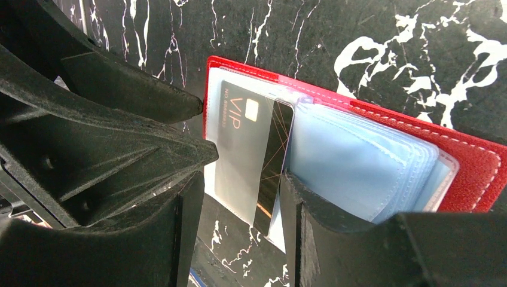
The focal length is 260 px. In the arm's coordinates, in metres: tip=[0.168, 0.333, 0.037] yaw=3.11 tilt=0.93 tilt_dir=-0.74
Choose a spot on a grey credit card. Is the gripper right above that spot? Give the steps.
Grey credit card: at (252, 127)
Spot straight below the gripper: (254, 170)
Gap right in the image ≈ -0.002 m
Gap up in the image ≈ 0.027 m
Image right, in the arm's axes = (cos(yaw), sin(yaw)) = (cos(3.11), sin(3.11)) = (-1.000, 0.032)
Image up, in the arm's axes = (-sin(yaw), cos(yaw)) = (-0.032, -1.000)
Move = gap right × image right + gap up × image up = -0.002 × (-1.000, 0.032) + 0.027 × (-0.032, -1.000) = (0.001, -0.027) m
Target = tip + move = (0.168, 0.333) + (0.001, -0.027) = (0.169, 0.306) m
Length of the move = √(0.001² + (-0.027)²) = 0.027 m
Lined up (within 0.02 m)? 0.027 ≥ 0.02, so no
